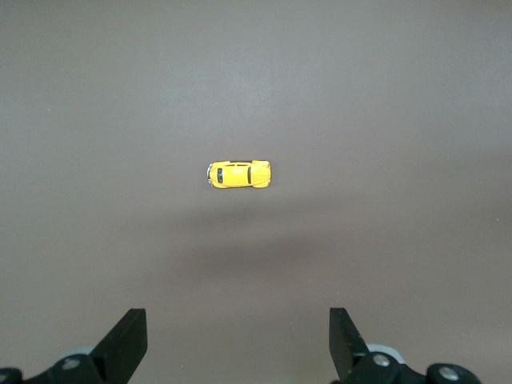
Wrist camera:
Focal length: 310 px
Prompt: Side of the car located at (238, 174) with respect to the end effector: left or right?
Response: Left.

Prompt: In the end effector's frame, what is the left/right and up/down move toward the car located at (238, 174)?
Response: Left by 2.3 cm and up by 6.5 cm.

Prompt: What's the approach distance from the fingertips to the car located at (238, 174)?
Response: 36.6 cm.

